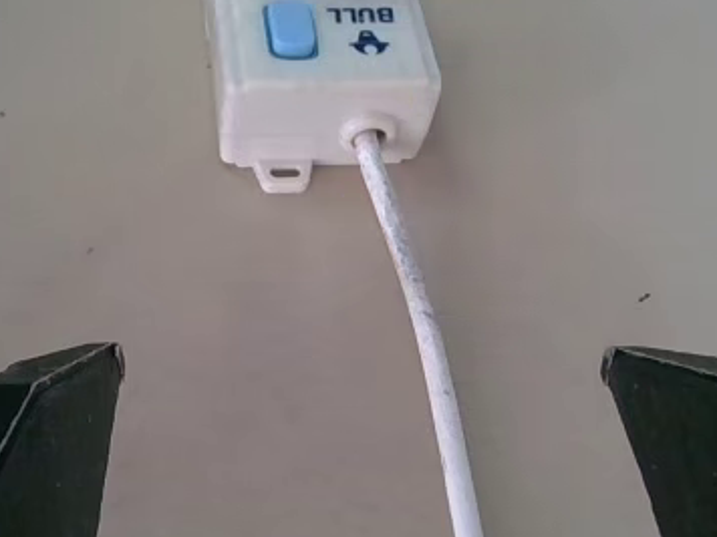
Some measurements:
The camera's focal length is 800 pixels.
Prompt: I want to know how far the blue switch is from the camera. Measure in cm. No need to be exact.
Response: Estimated at 20 cm.

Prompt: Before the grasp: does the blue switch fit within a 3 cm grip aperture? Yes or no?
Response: Yes.

